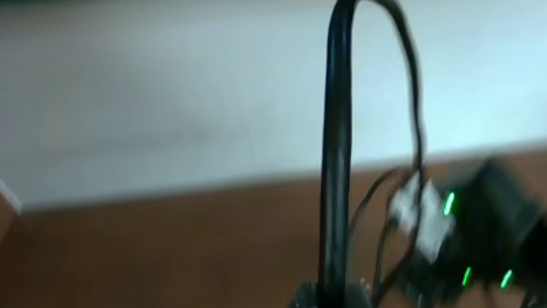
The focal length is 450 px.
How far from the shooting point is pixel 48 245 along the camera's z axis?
87.9 centimetres

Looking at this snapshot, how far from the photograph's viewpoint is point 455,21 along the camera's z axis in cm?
67.3

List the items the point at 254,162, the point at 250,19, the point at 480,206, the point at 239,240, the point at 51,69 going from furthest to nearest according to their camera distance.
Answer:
the point at 254,162, the point at 239,240, the point at 51,69, the point at 250,19, the point at 480,206

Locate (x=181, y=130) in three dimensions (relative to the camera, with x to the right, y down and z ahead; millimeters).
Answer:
(-160, -42, 827)

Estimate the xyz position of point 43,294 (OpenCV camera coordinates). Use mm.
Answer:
(-377, 234, 800)

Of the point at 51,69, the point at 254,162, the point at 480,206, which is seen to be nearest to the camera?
the point at 480,206

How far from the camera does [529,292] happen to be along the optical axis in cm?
32.6

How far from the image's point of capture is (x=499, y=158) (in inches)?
33.22

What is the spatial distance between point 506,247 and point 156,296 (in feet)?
1.904

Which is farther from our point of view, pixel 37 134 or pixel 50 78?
pixel 37 134

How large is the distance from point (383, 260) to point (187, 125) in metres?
0.415

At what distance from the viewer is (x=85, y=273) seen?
820 mm

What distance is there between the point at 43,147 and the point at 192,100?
0.945 ft

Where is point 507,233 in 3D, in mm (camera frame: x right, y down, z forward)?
(194, 66, 345)

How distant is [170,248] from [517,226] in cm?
62.3

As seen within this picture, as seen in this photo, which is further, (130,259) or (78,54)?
(130,259)

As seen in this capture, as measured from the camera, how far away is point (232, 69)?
29.08 inches

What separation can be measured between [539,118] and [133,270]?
2.635ft

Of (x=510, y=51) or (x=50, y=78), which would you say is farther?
(x=50, y=78)

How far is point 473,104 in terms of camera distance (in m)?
0.786

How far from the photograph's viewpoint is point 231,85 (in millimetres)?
761

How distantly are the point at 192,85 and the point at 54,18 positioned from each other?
0.213m

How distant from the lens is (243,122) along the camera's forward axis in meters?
0.814
